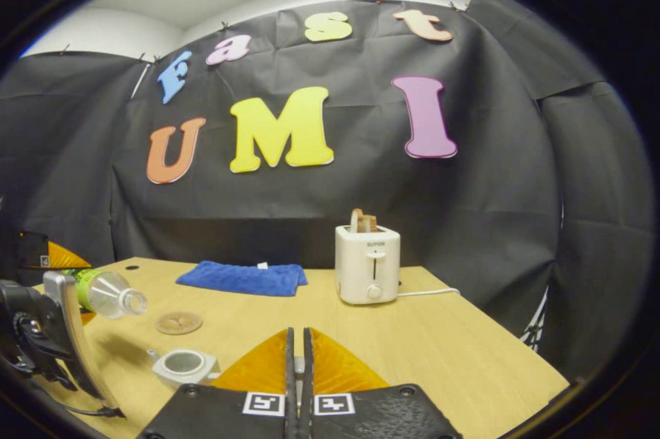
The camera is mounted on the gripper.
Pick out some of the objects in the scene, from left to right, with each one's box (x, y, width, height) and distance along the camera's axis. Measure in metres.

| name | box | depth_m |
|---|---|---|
| orange letter | [147, 118, 59, 66] | 0.836 |
| white cup | [152, 349, 68, 39] | 0.183 |
| round wooden coaster | [156, 312, 46, 23] | 0.349 |
| blue letter | [158, 51, 34, 53] | 0.846 |
| blue towel | [177, 261, 130, 35] | 0.605 |
| yellow letter | [230, 87, 104, 86] | 0.678 |
| white toaster | [335, 225, 66, 79] | 0.435 |
| purple letter | [392, 76, 65, 82] | 0.534 |

